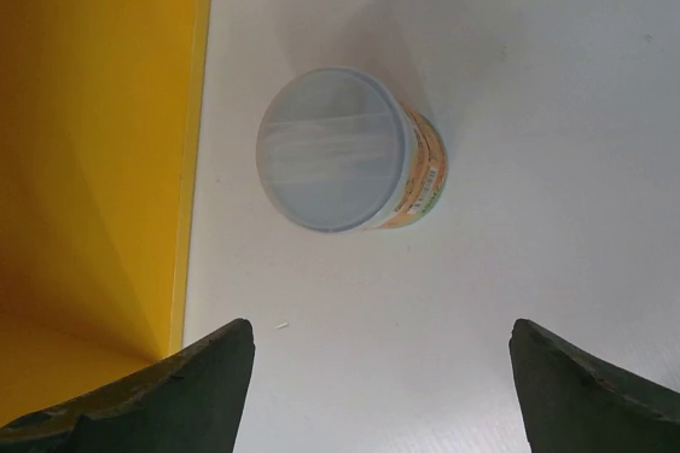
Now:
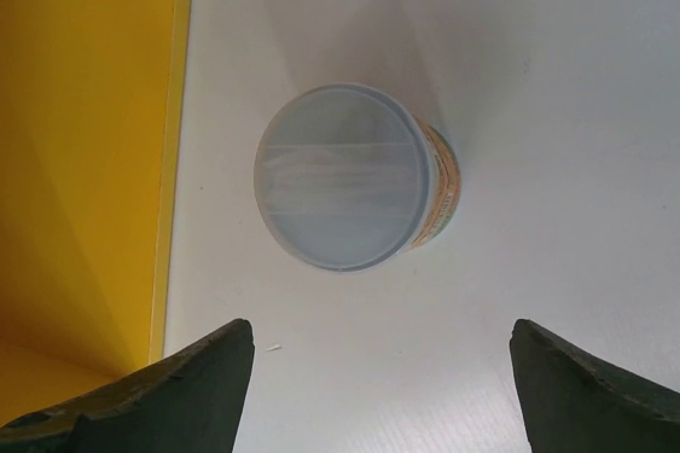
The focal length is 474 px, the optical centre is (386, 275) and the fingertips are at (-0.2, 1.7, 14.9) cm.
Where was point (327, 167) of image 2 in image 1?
[318, 139]
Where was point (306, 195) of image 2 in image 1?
[300, 165]
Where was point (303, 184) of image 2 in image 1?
[298, 155]
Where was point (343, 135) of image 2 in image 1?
[332, 111]
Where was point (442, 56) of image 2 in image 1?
[429, 49]
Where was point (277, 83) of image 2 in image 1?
[281, 77]
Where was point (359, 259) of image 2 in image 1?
[345, 219]
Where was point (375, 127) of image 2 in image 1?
[358, 103]
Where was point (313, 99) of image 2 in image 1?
[306, 81]
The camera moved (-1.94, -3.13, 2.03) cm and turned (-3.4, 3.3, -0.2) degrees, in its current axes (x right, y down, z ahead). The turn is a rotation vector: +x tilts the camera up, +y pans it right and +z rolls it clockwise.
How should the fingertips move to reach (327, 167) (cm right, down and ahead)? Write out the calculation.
In image 1: (318, 139)
Lens distortion: small
With the camera's turn undone = (318, 139) rotated by (3.4, -3.3, 0.2) degrees = (289, 106)
Parallax in y = 106 - 167 = -61 px
Pixels from centre = 106 - 275 = -169 px
Depth = (focal length × move down - pixels from centre × move ahead) / parallax = (474 × (-3.13) - (-169) × 2.03) / (-61) = (-1483.62 - (-343.07)) / (-61) = -1140.55 / (-61) = 18.7 cm
Right of the camera = (x - centre x) × depth / focal length = (327 - 386) × 18.7 / 474 = -2.3 cm
Down from the camera = (y - centre y) × depth / focal length = (167 - 275) × 18.7 / 474 = -4.3 cm
From the fingertips = (right, down, depth) - fingertips = (-2.3, -4.3, 18.7) - (-0.2, 1.7, 14.9) = (-2.1, -6.0, 3.8) cm
If I closed now, would that point be between the fingertips? no
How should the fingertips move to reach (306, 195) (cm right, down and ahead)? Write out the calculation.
In image 1: (300, 165)
Lens distortion: small
With the camera's turn undone = (300, 165) rotated by (3.4, -3.3, 0.2) degrees = (270, 133)
Parallax in y = 133 - 195 = -62 px
Pixels from centre = 133 - 275 = -142 px
Depth = (focal length × move down - pixels from centre × move ahead) / parallax = (474 × (-3.13) - (-142) × 2.03) / (-62) = (-1483.62 - (-288.26)) / (-62) = -1195.36 / (-62) = 19.3 cm
Right of the camera = (x - centre x) × depth / focal length = (306 - 386) × 19.3 / 474 = -3.3 cm
Down from the camera = (y - centre y) × depth / focal length = (195 - 275) × 19.3 / 474 = -3.3 cm
From the fingertips = (right, down, depth) - fingertips = (-3.3, -3.3, 19.3) - (-0.2, 1.7, 14.9) = (-3.1, -5.0, 4.4) cm
If I closed now, would that point be between the fingertips? no
